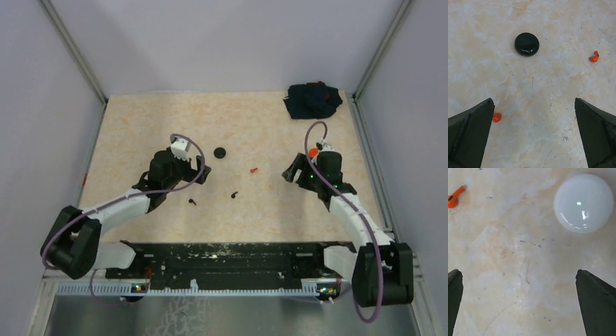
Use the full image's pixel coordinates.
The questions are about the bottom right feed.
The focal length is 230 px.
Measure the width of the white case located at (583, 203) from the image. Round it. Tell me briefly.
roughly 5 cm
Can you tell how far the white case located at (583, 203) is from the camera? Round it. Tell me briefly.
18 cm.
